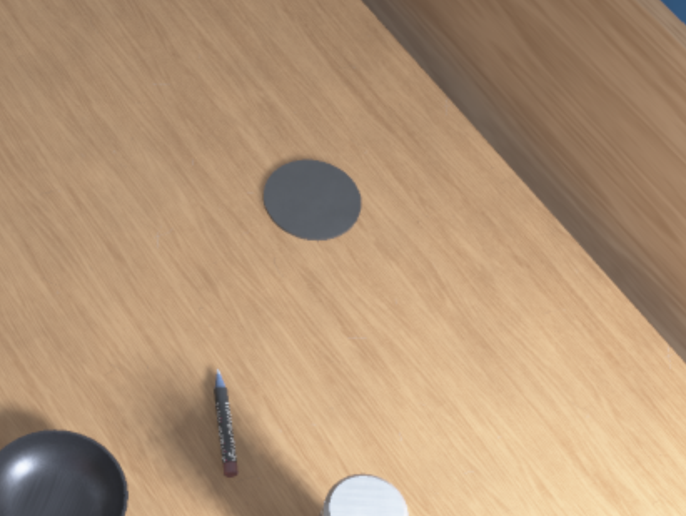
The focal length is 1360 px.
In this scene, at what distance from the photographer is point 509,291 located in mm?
1337

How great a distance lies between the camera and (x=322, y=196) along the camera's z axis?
136.3 centimetres

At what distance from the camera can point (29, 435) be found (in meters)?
1.126

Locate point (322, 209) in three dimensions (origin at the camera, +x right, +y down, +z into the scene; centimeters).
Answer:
(-2.0, -4.8, 135.4)

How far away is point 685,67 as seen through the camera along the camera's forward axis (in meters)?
1.214

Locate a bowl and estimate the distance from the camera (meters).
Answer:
(52, 498), 1.130 meters

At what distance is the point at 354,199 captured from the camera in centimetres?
136.7

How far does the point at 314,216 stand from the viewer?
4.420ft

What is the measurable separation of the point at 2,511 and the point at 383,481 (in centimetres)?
32.0

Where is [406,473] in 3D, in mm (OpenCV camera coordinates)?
(56, 191, 1203)

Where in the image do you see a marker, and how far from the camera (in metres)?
[226, 428], 1.185 metres

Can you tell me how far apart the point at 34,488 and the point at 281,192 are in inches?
15.62

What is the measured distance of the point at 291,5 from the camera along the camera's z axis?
59.68 inches

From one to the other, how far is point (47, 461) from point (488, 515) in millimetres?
385

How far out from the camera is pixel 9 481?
112.4 centimetres

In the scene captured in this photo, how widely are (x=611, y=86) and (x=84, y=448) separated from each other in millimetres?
593
